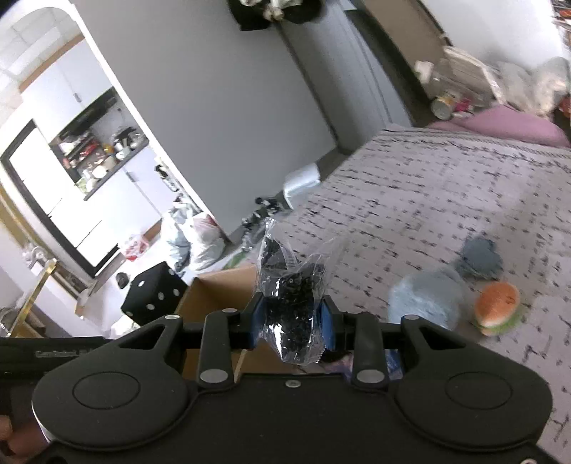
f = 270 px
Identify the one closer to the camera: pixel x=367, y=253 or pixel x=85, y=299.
pixel x=367, y=253
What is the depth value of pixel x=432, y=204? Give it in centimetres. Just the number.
36.3
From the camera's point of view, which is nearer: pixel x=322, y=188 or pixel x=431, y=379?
pixel x=431, y=379
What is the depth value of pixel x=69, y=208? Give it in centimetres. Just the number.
206.7
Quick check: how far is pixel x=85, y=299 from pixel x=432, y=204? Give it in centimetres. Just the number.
305.5
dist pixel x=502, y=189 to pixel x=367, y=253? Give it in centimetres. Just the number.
23.5
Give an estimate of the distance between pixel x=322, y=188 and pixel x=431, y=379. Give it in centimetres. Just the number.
50.7
